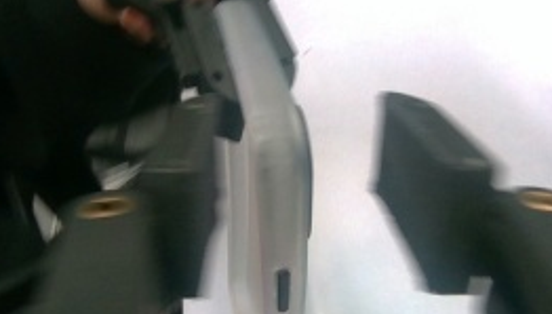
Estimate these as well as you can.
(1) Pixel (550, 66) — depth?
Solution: The distance between the camera and pixel (550, 66) comes out to 29.1 cm.
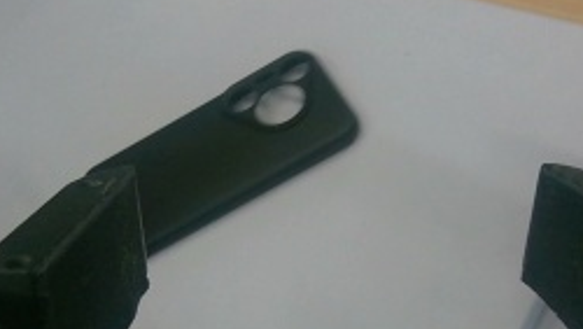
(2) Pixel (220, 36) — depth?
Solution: The distance between the camera and pixel (220, 36) comes out to 36.5 cm.
